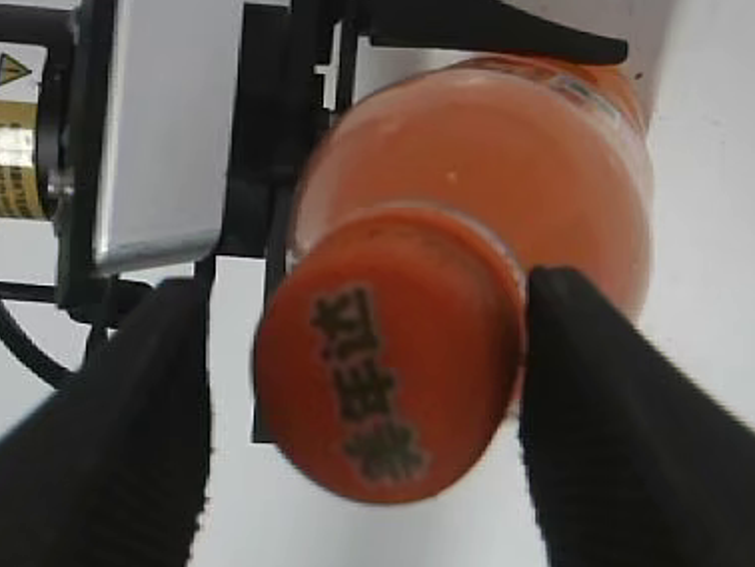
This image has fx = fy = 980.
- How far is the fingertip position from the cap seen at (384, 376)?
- 1.8 cm.
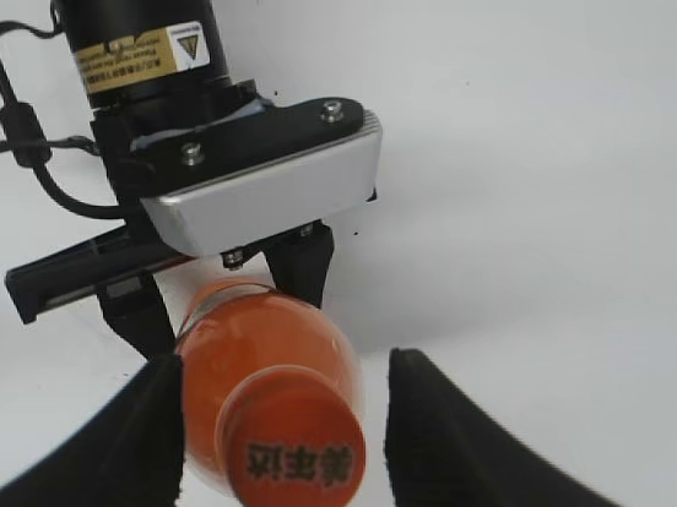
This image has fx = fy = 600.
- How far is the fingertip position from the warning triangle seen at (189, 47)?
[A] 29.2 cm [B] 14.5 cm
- B
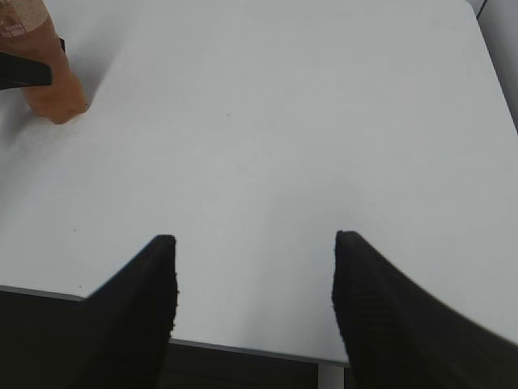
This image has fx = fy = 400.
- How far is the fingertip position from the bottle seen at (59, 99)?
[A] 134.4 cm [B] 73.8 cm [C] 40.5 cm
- C
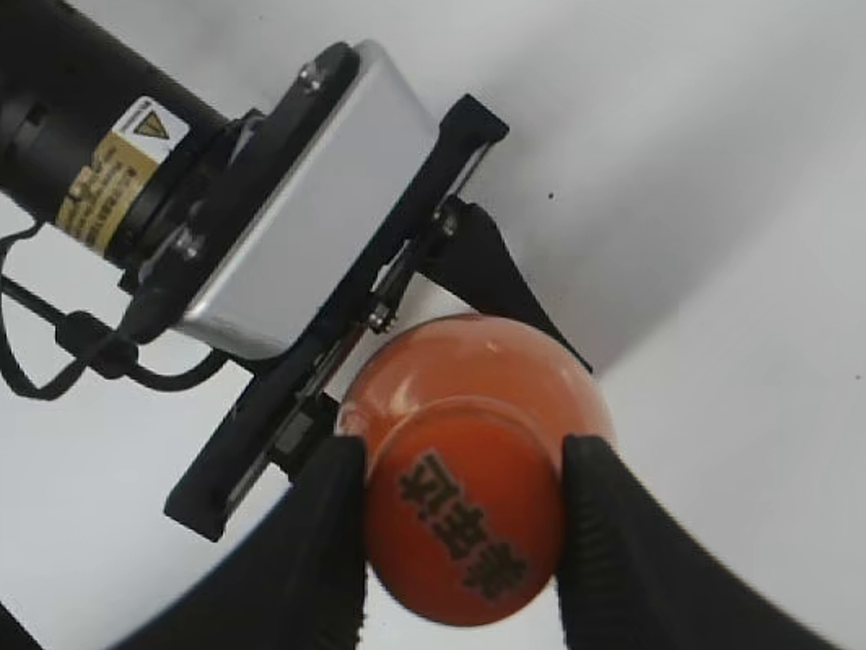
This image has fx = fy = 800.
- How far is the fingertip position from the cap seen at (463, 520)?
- 1.1 cm.
